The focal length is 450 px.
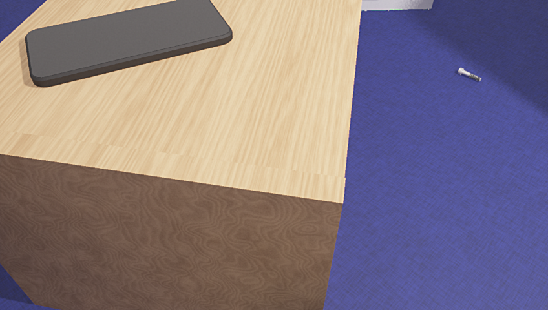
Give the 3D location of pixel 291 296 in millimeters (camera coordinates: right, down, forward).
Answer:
(12, 99, 315)

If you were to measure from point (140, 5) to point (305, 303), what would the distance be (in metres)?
0.271

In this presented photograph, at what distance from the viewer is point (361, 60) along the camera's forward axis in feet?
2.283

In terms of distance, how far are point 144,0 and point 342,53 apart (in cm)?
17.7

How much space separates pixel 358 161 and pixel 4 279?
39.8 cm

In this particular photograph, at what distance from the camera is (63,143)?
261 millimetres

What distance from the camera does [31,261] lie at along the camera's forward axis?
0.353 metres

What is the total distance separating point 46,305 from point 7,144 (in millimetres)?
220

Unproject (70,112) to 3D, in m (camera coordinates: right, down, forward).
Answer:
(-0.127, -0.026, 0.280)

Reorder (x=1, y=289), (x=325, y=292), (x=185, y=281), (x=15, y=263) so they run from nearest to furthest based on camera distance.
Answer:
(x=325, y=292), (x=185, y=281), (x=15, y=263), (x=1, y=289)

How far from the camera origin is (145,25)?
336 mm

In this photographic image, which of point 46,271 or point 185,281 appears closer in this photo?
point 185,281

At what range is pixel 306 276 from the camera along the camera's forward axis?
0.956ft

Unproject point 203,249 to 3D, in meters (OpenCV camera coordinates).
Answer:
(-0.045, 0.061, 0.291)

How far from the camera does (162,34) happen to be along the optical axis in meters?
0.328

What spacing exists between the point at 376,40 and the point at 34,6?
60.7cm

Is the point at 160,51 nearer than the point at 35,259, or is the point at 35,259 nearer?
the point at 160,51

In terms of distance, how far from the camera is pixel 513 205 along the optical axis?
50.3 cm

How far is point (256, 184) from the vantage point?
24.0 centimetres

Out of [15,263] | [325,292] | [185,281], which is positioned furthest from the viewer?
[15,263]

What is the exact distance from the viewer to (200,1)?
362mm

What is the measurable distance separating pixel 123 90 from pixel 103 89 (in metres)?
0.014

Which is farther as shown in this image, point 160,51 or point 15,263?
point 15,263
